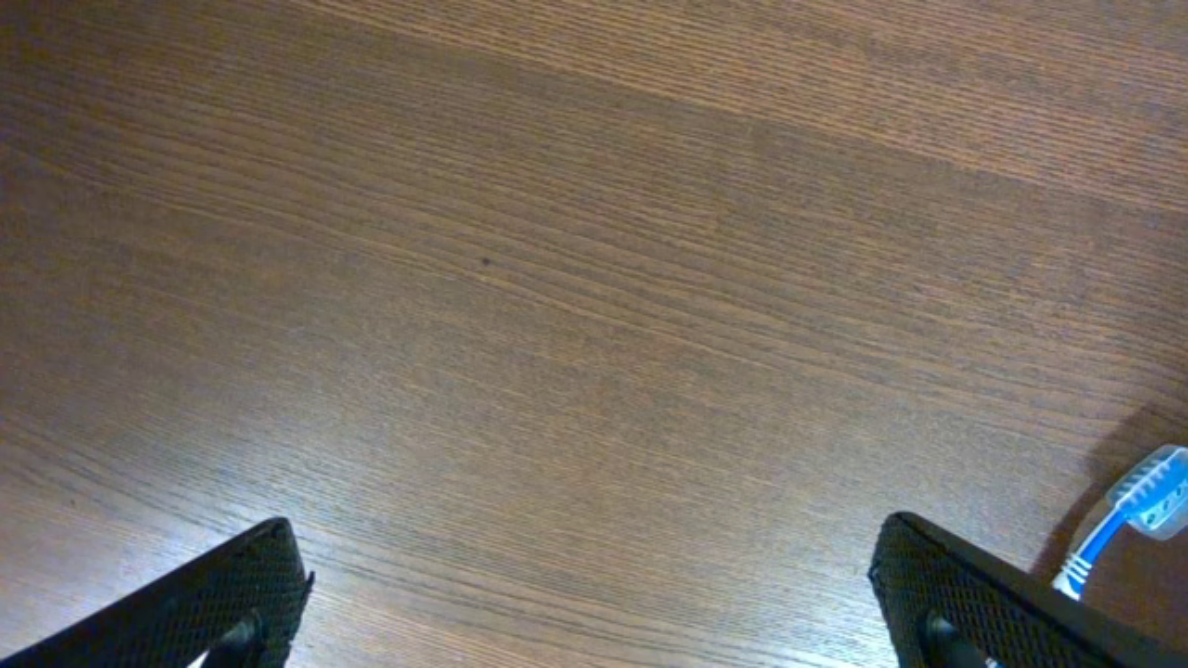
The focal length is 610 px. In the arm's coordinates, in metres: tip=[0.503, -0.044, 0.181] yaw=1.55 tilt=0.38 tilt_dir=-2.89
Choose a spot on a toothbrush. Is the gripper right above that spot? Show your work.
Toothbrush: at (1148, 494)
Spot straight below the gripper: (637, 371)
Error right in the image ≈ 0.215 m
Error up in the image ≈ -0.046 m
Image right, in the arm's axes = (cos(yaw), sin(yaw)) = (cos(1.55), sin(1.55)) = (0.021, 1.000)
Image up, in the arm's axes = (-sin(yaw), cos(yaw)) = (-1.000, 0.021)
Move = error right * image right + error up * image up = 0.215 * (0.021, 1.000) + (-0.046) * (-1.000, 0.021) = (0.051, 0.214) m
Target = tip + move = (0.503, -0.044) + (0.051, 0.214) = (0.554, 0.170) m
Distance to move = sqrt(0.051^2 + 0.214^2) = 0.220 m
Lined up (within 0.02 m)? 0.220 >= 0.02, so no
